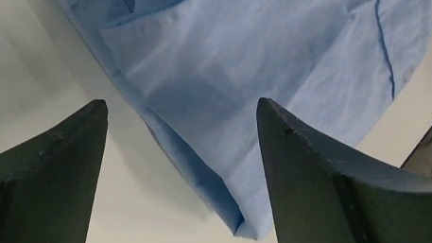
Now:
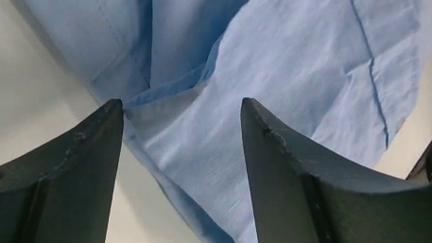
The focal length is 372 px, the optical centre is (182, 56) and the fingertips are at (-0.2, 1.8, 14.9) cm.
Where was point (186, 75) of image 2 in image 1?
out of view
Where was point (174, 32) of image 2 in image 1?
out of view
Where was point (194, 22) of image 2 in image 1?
out of view
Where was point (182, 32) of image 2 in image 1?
out of view
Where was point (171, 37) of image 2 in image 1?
out of view
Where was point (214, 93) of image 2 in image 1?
[203, 21]
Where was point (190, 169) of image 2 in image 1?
[179, 103]
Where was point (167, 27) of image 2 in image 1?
out of view
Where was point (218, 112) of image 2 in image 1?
[208, 44]
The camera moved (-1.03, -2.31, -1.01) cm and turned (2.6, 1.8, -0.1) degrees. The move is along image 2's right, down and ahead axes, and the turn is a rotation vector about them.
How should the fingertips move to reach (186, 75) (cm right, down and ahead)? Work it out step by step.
In image 1: out of view, so can't triangulate
Depth by eye: about 15.4 cm
Right of the camera = (x - centre x) * depth / focal length = (186 - 182) * 15.4 / 372 = 0.2 cm
Down from the camera = (y - centre y) * depth / focal length = (75 - 56) * 15.4 / 372 = 0.8 cm
From the fingertips = (right, down, depth) - fingertips = (0.2, 0.8, 15.4) - (-0.2, 1.8, 14.9) = (0.4, -1.0, 0.5) cm
Would the fingertips close on that exact spot? maybe
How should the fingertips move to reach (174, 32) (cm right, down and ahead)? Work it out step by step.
In image 1: out of view, so can't triangulate
Depth by eye: about 15.2 cm
Right of the camera = (x - centre x) * depth / focal length = (174 - 182) * 15.2 / 372 = -0.3 cm
Down from the camera = (y - centre y) * depth / focal length = (32 - 56) * 15.2 / 372 = -1.0 cm
From the fingertips = (right, down, depth) - fingertips = (-0.3, -1.0, 15.2) - (-0.2, 1.8, 14.9) = (-0.1, -2.8, 0.3) cm
Would the fingertips close on that exact spot? no
